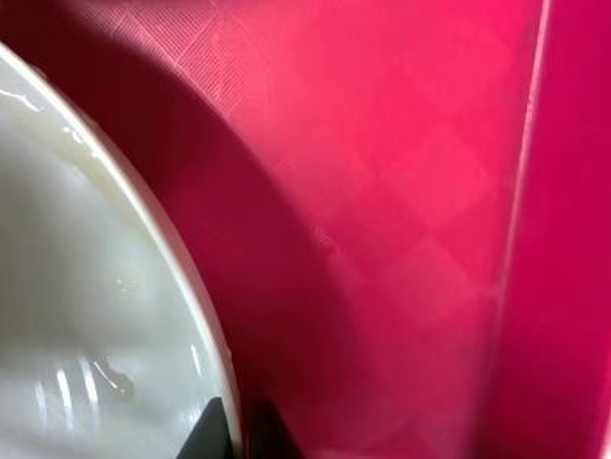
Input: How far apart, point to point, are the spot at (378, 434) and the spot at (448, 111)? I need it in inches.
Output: approx 2.3 inches
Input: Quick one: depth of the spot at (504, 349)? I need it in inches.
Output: It's roughly 3.3 inches from the lens.
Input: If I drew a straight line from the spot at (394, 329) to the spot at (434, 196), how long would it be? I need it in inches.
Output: Estimated: 0.9 inches.
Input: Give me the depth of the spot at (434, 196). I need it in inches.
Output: The spot at (434, 196) sits about 3.2 inches away.
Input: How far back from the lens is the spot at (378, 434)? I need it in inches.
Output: It's about 3.7 inches away.
